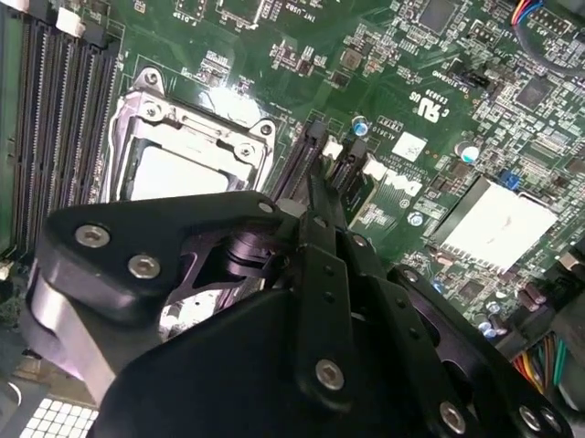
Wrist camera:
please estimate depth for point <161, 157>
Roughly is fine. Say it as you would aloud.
One hundred seventy-three millimetres
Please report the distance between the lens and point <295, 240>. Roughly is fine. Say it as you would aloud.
One hundred sixteen millimetres
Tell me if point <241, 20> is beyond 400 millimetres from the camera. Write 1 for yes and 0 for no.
0
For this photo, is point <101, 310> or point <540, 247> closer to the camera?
Point <101, 310>
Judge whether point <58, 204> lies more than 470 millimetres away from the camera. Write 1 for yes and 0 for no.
0
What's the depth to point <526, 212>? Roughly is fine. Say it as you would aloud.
One hundred eighty-two millimetres
